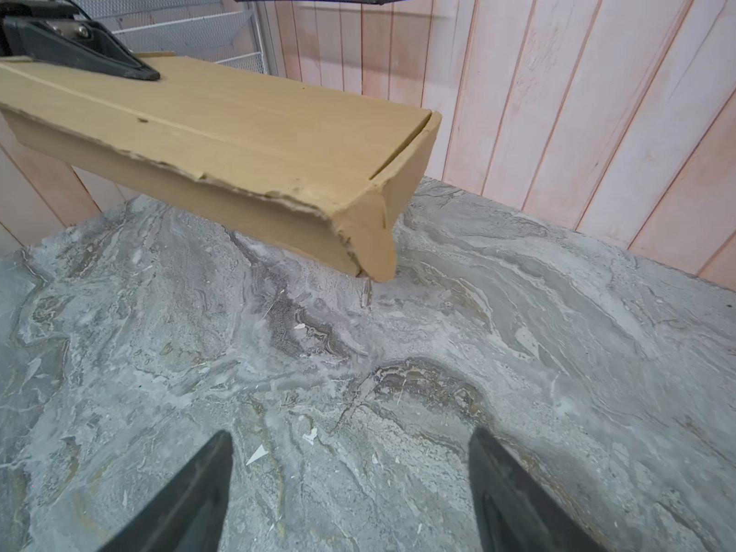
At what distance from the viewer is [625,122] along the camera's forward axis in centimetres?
38.4

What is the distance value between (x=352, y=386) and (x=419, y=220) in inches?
10.98

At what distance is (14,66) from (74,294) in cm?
31.7

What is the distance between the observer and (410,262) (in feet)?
1.425

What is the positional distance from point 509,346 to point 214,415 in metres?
0.310

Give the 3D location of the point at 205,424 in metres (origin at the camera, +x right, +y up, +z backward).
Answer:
(-0.157, -0.134, -0.292)

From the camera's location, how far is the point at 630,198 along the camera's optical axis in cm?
41.6

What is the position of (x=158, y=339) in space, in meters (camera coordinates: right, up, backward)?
(-0.251, -0.071, -0.358)

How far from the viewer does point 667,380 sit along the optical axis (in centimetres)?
31.7

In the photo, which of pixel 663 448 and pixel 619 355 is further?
pixel 619 355

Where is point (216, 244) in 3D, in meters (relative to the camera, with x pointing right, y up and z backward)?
(-0.240, 0.048, -0.475)

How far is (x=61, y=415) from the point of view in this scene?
0.298 meters

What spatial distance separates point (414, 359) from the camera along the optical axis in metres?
0.335

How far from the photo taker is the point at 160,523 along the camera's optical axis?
0.056 meters

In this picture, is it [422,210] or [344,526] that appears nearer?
[344,526]

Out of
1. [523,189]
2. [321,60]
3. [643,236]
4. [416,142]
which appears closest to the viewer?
[416,142]

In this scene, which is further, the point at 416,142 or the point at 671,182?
the point at 671,182

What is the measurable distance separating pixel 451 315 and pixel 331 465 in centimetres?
19.8

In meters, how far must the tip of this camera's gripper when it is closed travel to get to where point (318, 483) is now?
0.203

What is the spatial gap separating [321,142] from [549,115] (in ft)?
1.299

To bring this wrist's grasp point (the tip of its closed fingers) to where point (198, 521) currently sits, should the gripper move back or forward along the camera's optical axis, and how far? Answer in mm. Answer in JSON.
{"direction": "back", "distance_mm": 32}

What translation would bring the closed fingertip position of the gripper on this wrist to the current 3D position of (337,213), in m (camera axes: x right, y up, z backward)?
(-0.004, 0.069, -0.012)

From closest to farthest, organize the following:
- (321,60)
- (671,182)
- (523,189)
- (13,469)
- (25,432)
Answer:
(13,469) < (25,432) < (671,182) < (523,189) < (321,60)

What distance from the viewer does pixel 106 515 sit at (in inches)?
9.62

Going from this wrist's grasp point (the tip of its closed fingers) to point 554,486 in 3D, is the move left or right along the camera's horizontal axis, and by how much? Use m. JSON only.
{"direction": "right", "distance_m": 0.154}

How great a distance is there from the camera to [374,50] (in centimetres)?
54.6

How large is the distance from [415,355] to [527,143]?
0.340 m
